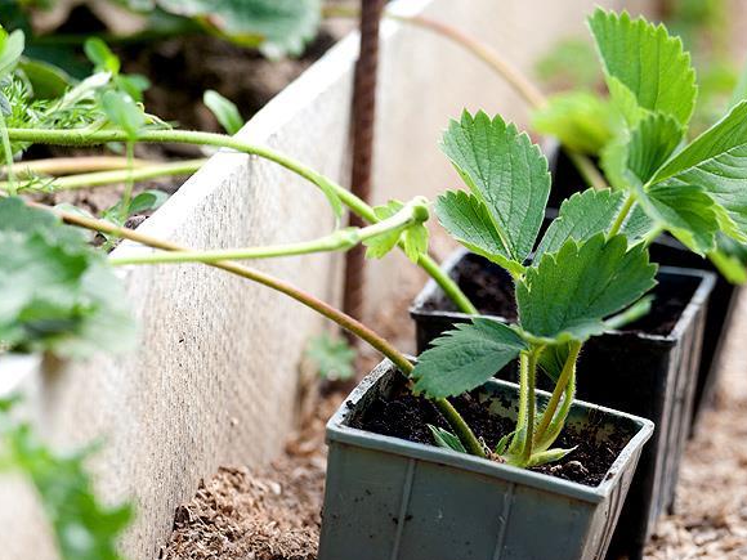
- What depth does the camera see the plant stem at (222, 143) at?
A: 612 millimeters
B: 1282 millimeters
C: 2685 millimeters
D: 5622 millimeters
- A
- Give me the depth of the strawberry plant at (720, 160).
A: 157 millimeters
B: 591 millimeters
C: 305 millimeters
- B
